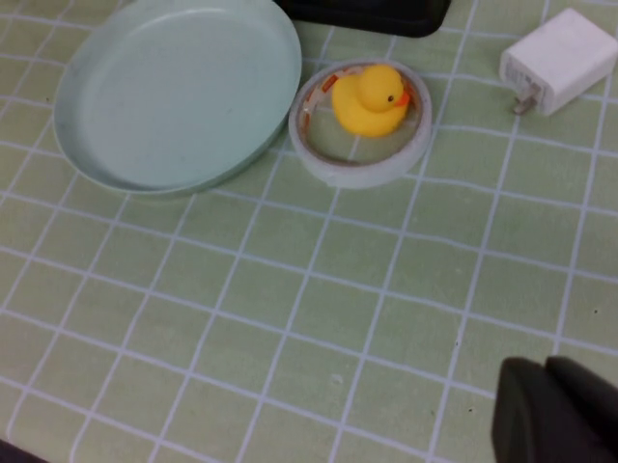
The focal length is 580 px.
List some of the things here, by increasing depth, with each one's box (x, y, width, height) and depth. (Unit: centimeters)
white power adapter: [499, 9, 119, 106], 33.1 cm
yellow rubber duck: [331, 65, 79, 72], 33.5 cm
white tape roll: [289, 60, 143, 129], 34.5 cm
light green plate: [54, 0, 247, 194], 40.9 cm

